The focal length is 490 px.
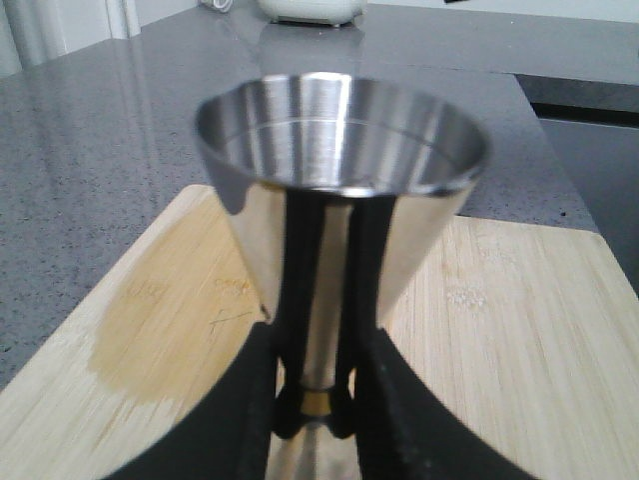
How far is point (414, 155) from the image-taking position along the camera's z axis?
0.337 ft

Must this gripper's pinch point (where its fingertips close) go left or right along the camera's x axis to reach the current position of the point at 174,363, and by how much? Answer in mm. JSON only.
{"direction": "left", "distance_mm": 62}

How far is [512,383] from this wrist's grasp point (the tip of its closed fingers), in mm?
130

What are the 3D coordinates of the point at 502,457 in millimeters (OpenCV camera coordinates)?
(25, 32, 67)

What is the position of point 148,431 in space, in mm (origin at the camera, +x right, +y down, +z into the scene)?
(-64, 79, 186)

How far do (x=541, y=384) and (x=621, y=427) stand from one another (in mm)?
31

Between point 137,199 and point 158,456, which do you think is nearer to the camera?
point 158,456

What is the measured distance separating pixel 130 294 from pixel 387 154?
0.188 m

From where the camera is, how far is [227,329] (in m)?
0.232

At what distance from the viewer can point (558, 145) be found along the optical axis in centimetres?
77.3

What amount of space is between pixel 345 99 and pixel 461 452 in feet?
0.231

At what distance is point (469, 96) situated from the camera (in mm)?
624

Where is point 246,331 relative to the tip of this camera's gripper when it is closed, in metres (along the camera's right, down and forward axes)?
(-0.034, 0.019, 0.115)

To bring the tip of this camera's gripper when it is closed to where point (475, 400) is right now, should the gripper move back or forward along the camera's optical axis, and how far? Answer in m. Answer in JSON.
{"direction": "forward", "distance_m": 0.086}

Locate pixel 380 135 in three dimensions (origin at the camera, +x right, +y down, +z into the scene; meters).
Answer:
(0.013, -0.018, 0.106)

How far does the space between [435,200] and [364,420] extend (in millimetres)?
36

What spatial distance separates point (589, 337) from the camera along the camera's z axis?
23.6 cm

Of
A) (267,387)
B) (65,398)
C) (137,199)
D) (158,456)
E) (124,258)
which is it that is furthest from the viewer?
(137,199)

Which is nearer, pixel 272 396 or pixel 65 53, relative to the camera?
pixel 272 396

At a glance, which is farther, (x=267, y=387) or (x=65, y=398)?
(x=65, y=398)

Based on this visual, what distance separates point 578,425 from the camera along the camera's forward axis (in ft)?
0.639

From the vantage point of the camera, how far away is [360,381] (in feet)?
0.303

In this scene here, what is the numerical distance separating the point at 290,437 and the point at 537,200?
372 mm

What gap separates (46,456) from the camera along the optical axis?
175mm

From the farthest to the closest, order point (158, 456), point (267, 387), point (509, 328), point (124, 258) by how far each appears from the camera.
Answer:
point (124, 258) → point (509, 328) → point (267, 387) → point (158, 456)

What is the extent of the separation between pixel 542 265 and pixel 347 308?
0.791ft

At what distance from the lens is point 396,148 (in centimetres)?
10.5
